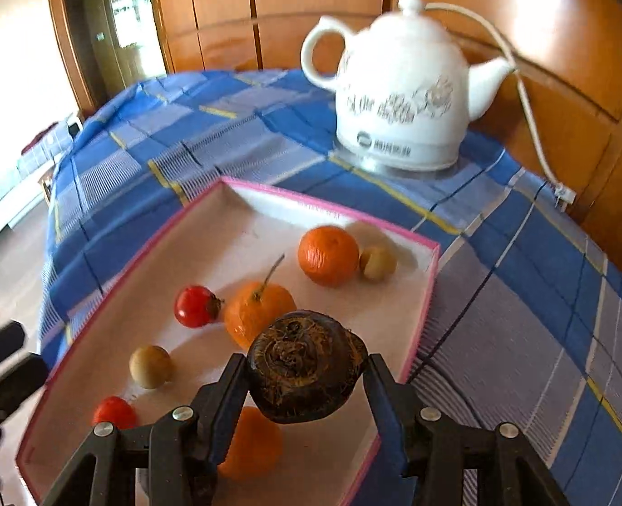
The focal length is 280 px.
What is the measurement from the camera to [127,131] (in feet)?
1.47

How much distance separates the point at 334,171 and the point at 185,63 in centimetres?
110.5

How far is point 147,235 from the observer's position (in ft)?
0.72

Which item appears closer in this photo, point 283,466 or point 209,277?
point 283,466

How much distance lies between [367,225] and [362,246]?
0.051ft

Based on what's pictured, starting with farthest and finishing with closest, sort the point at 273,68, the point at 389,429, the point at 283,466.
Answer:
the point at 273,68, the point at 283,466, the point at 389,429

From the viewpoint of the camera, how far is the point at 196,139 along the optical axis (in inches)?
12.42

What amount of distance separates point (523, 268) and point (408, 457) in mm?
218

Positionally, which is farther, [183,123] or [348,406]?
[183,123]

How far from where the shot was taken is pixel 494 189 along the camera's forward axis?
0.876 ft

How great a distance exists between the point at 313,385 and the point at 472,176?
0.30 meters

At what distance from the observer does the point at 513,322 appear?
0.538 ft

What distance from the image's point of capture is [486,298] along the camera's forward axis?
0.18 m

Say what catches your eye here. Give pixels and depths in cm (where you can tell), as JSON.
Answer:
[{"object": "long stalk", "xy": [269, 277]}, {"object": "small pale round fruit", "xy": [150, 366], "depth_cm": 12.8}, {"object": "orange mandarin", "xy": [252, 445], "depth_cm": 9.9}, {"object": "pink-edged tray", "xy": [417, 320], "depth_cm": 14.4}]

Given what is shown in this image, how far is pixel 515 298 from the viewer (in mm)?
176

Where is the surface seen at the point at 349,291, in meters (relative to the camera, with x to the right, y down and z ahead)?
(0.026, 0.025, 0.183)

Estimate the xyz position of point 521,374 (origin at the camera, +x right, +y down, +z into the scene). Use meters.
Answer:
(0.149, 0.079, 0.139)

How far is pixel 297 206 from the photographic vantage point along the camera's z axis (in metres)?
0.21
